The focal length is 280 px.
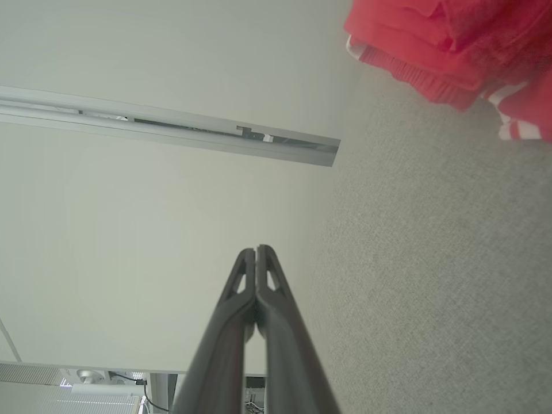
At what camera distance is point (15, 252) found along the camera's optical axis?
2.391 ft

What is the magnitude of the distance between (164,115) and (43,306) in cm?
75.8

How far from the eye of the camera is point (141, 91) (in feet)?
1.931

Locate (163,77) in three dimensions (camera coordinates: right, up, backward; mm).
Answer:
(-241, 277, -579)

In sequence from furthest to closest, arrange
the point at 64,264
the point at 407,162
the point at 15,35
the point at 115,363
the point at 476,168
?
the point at 115,363 → the point at 64,264 → the point at 15,35 → the point at 407,162 → the point at 476,168

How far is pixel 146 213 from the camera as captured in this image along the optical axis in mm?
722

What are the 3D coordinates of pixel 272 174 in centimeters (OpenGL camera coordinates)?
(-0.9, 8.1, -70.1)

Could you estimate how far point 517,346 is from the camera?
6.03 inches

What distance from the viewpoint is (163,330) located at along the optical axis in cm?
92.0

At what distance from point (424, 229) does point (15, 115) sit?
31.58 inches

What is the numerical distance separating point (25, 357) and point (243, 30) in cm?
133.7

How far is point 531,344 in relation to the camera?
0.147 m

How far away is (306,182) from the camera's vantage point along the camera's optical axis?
71.5 centimetres

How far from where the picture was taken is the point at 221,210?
0.744 metres

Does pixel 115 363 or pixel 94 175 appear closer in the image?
pixel 94 175

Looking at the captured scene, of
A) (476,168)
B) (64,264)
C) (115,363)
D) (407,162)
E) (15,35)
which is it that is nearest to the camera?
(476,168)

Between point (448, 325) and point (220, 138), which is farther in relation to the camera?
point (220, 138)

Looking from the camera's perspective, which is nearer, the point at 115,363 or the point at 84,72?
the point at 84,72

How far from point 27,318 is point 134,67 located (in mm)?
907

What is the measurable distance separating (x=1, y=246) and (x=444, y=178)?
1.036 m

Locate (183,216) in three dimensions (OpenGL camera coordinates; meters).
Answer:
(-0.249, -0.026, -0.741)

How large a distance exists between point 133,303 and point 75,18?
2.523ft

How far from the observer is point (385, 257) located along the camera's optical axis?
280 mm
